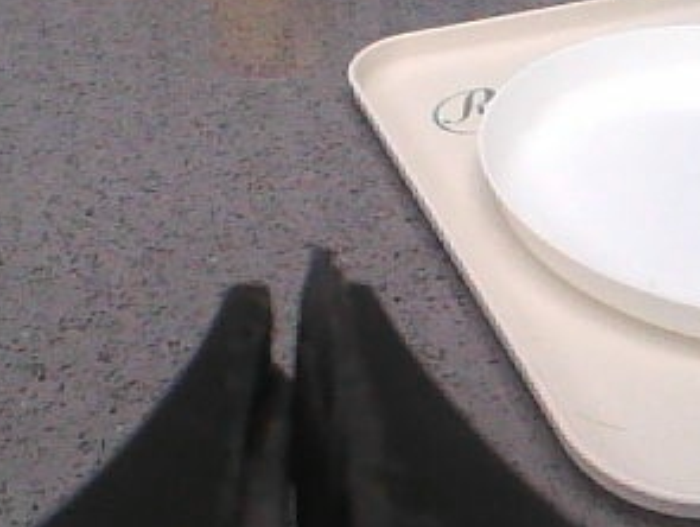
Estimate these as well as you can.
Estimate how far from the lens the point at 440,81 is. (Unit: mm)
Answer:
It's about 493 mm away.
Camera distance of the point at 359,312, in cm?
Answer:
Close to 11.4 cm.
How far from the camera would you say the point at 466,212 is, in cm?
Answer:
About 41.4 cm.
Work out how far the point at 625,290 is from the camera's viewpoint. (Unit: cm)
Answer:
I'd estimate 35.5 cm.
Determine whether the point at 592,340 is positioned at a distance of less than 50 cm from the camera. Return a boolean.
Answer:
true
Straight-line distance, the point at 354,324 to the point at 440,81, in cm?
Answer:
Around 39.3 cm, point to point.
